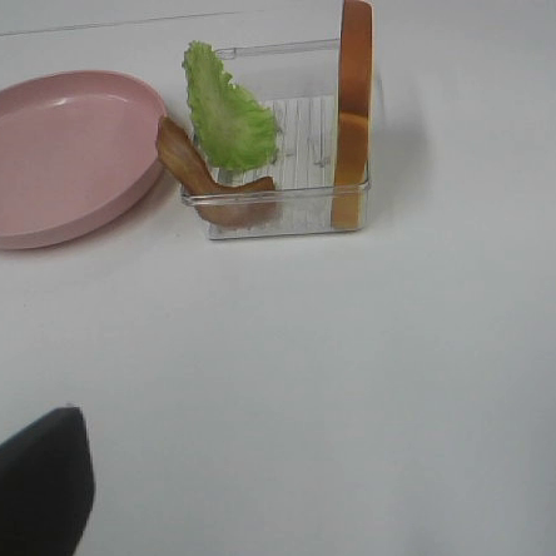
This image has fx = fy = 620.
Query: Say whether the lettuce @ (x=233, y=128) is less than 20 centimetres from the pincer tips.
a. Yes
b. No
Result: b
